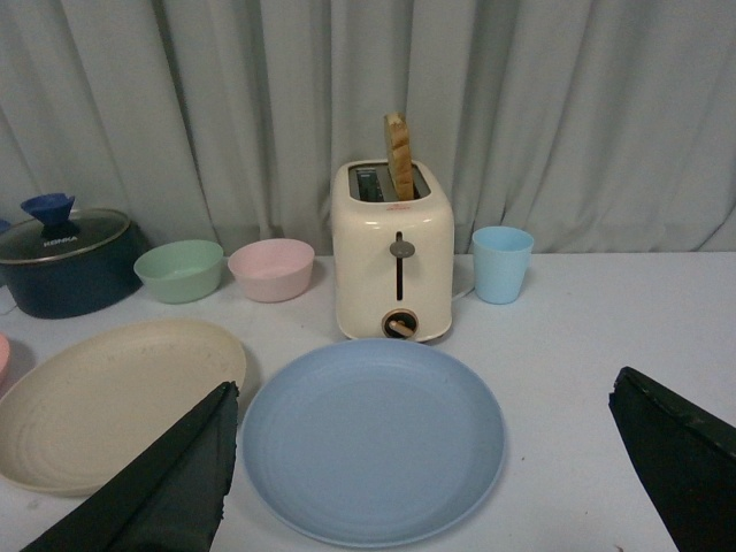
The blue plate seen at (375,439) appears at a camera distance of 407 mm.
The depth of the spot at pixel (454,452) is 390 mm.
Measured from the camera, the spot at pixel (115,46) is 547 mm away.
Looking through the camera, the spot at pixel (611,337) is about 536 mm away.
